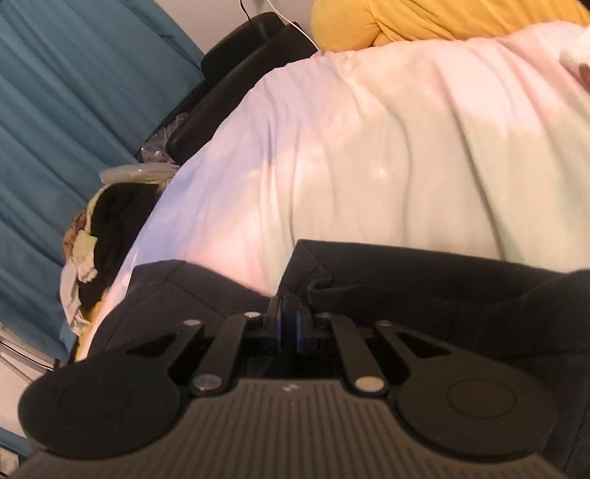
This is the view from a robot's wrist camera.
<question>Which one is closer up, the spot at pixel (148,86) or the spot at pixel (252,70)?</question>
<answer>the spot at pixel (252,70)</answer>
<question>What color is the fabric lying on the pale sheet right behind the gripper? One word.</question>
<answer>Black</answer>
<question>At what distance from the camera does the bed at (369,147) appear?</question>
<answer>approx. 18.9 cm</answer>
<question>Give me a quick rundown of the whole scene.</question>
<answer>A dark gripper is in the foreground, over dark cloth spread on a bed with a pale, multicolored sheet. There's yellow fabric at the top and a curtain on the left. A pile of assorted cloth and some clear plastic sit near the curtain.</answer>
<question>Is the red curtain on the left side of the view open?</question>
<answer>The curtain on the left is blue, not red.</answer>
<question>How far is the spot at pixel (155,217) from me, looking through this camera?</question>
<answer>approx. 33.6 cm</answer>
